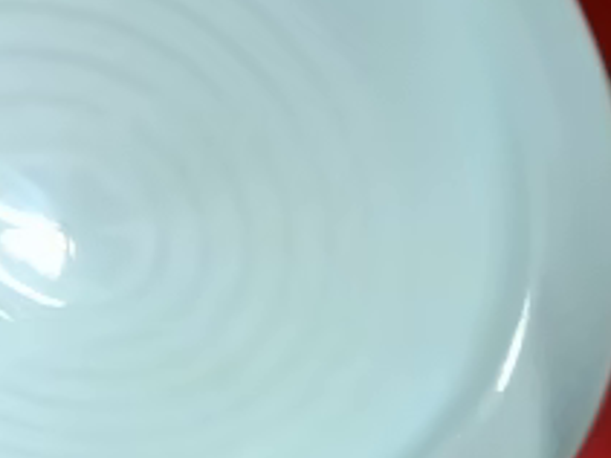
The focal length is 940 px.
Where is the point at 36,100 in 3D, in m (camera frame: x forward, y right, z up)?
(0.170, -0.042, 0.021)

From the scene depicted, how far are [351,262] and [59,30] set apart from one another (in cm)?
6.0

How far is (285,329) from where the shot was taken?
0.18m

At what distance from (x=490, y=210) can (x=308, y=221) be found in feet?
0.11

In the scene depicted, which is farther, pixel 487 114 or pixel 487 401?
pixel 487 401

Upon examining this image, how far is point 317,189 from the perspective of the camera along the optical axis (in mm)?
169

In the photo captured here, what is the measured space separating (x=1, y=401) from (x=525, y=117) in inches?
4.48

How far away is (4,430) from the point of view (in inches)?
7.87

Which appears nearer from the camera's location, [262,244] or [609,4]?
[609,4]

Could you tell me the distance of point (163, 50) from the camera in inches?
6.40

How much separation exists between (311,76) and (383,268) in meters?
0.04

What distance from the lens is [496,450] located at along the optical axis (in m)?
0.18

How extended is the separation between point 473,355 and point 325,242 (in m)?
0.04

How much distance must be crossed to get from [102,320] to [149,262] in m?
0.01

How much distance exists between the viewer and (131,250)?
0.18 metres

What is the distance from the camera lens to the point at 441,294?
0.17 m

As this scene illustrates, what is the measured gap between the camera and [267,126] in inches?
6.51

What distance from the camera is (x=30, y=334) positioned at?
0.19 meters

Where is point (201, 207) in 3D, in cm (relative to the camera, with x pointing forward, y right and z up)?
(17.4, -1.7, 0.4)

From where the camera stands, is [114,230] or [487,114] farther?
[114,230]

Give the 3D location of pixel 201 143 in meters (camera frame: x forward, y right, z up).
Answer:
(0.169, -0.016, 0.014)
